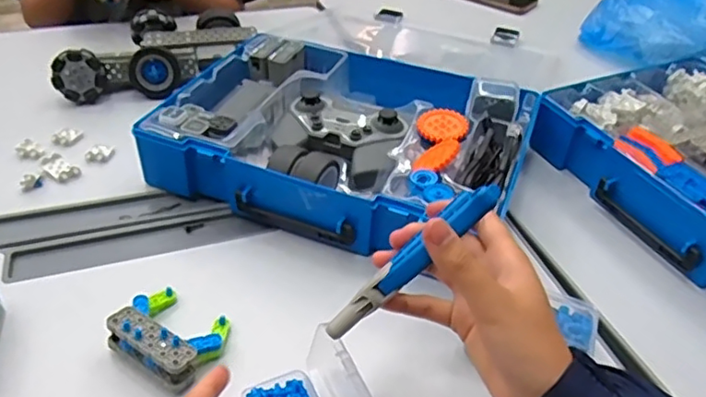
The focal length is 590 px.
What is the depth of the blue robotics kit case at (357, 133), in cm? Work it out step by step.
Edge pixels: (134, 125), (509, 201)
True size across the line of sight ≈ 42.2 cm
Size in the image = √((509 - 134)² + (201 - 125)²) = 383 px
Distance = focal length × true size / size in the image = 590 × 42.2 / 383 = 65.0 cm
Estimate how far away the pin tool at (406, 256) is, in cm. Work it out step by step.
Edge pixels: (328, 334), (494, 185)
True size across the line of sight ≈ 13.5 cm
Size in the image = √((494 - 328)² + (334 - 185)²) = 223 px
Distance = focal length × true size / size in the image = 590 × 13.5 / 223 = 35.7 cm
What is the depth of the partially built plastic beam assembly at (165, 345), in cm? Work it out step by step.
Edge pixels: (132, 299), (217, 359)
True size across the line of sight ≈ 8.1 cm
Size in the image = √((217 - 132)² + (359 - 299)²) = 104 px
Distance = focal length × true size / size in the image = 590 × 8.1 / 104 = 46.0 cm
